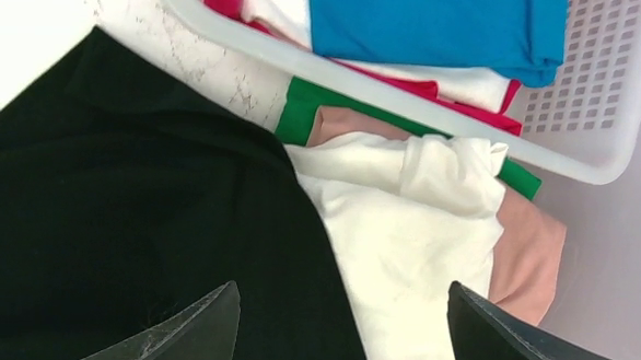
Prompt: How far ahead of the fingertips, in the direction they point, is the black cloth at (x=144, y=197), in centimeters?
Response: 11.7 cm.

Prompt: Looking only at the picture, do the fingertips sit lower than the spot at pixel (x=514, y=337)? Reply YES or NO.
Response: NO.

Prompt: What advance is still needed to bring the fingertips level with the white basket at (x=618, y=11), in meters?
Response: 0.281 m.

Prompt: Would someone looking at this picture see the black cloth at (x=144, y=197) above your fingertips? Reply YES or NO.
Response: YES.

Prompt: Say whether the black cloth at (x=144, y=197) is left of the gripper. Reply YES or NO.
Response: YES.

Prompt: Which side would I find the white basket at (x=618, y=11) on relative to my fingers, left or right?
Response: Right.

